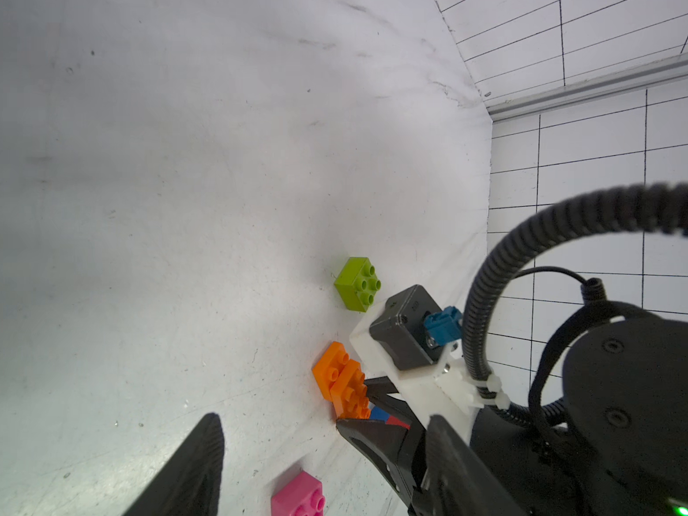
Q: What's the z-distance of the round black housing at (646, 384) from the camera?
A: Its depth is about 4.4 inches.
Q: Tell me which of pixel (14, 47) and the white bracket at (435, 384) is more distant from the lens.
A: I think the white bracket at (435, 384).
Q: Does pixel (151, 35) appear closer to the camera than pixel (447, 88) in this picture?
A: Yes
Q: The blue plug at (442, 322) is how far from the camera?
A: Estimated at 5.9 inches.
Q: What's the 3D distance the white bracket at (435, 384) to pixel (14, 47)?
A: Somewhere around 8.7 inches.
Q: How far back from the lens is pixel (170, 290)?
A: It's about 5.6 inches away.
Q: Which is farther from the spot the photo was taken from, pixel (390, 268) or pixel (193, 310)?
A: I think pixel (390, 268).
